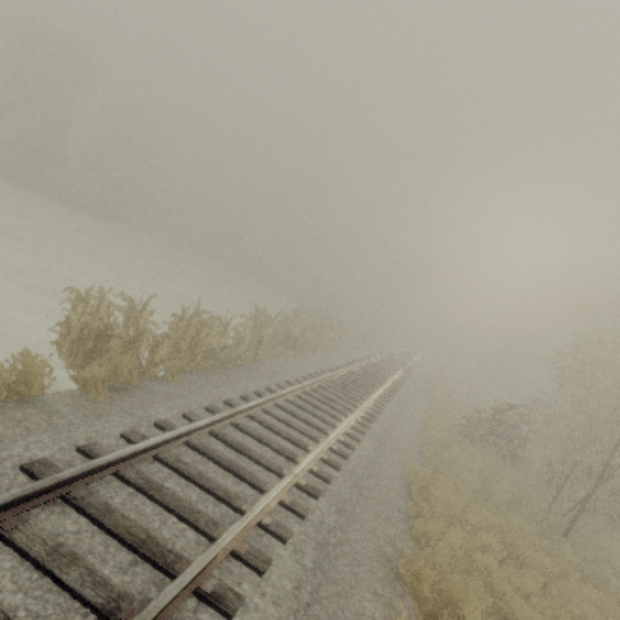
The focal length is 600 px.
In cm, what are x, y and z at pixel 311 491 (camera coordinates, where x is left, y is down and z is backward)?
(2, 275, -901)

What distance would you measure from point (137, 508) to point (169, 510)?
0.38 m

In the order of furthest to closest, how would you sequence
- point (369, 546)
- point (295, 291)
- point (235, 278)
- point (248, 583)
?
point (295, 291)
point (235, 278)
point (369, 546)
point (248, 583)

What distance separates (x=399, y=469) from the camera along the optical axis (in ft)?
46.2

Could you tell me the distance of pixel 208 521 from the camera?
21.1 feet

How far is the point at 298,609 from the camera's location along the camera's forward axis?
19.7 feet

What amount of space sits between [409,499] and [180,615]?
8.55m

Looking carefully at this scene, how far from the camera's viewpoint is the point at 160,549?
541 centimetres

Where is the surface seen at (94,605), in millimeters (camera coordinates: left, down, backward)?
(1628, 2235, -4242)

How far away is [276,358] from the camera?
67.9ft

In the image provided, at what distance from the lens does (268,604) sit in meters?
5.66

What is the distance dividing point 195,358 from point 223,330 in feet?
8.48

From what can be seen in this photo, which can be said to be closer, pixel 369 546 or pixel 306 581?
pixel 306 581

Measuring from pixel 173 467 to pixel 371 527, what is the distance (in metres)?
3.73

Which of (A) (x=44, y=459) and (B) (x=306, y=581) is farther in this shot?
(B) (x=306, y=581)

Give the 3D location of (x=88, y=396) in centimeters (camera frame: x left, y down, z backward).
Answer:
(343, 134, -880)

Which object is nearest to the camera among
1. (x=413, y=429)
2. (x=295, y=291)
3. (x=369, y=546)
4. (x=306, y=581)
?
(x=306, y=581)

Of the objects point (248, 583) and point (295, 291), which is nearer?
point (248, 583)

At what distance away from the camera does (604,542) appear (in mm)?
18091

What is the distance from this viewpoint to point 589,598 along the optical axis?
500 inches
